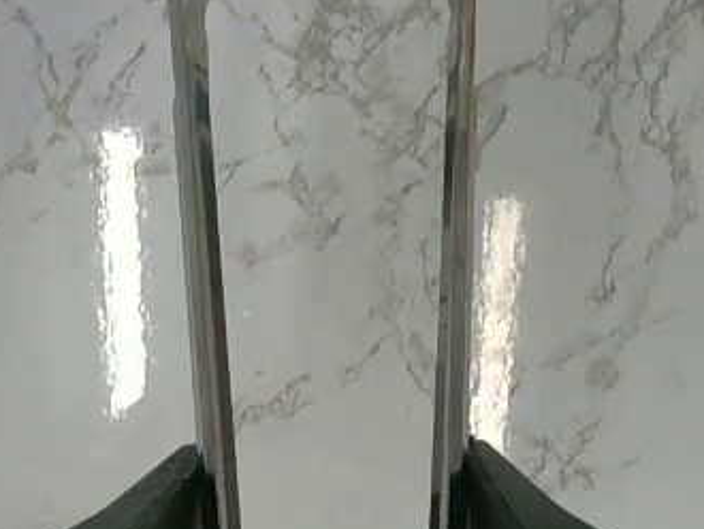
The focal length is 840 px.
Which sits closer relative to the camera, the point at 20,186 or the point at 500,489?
the point at 500,489

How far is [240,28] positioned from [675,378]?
0.196m

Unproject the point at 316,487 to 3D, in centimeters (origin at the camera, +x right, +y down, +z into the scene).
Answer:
(-1.3, 8.2, 30.2)

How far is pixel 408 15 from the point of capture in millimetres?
278

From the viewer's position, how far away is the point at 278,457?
299 mm

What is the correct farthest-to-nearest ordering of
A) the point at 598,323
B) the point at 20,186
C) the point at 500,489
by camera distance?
1. the point at 598,323
2. the point at 20,186
3. the point at 500,489

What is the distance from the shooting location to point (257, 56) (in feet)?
0.906

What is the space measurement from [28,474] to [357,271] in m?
0.139

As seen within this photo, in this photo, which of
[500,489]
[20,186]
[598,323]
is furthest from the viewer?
[598,323]

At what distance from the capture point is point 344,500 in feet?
0.997

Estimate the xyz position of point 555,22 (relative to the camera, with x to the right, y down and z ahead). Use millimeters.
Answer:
(66, -78, 282)

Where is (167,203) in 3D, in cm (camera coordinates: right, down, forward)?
(-6.1, -2.0, 28.1)

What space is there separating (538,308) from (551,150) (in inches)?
2.14

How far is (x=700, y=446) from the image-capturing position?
31.1cm

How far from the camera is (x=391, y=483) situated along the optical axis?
0.304 meters

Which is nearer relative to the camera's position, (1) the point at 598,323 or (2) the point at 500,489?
(2) the point at 500,489

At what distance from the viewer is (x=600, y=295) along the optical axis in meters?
0.298

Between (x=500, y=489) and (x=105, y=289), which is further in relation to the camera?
(x=105, y=289)

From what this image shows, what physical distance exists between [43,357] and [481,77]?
0.176m

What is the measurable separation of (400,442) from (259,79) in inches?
5.32

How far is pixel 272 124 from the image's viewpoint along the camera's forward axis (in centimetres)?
28.0

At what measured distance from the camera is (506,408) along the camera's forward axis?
30.3 cm

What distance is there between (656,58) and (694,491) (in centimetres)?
16.0
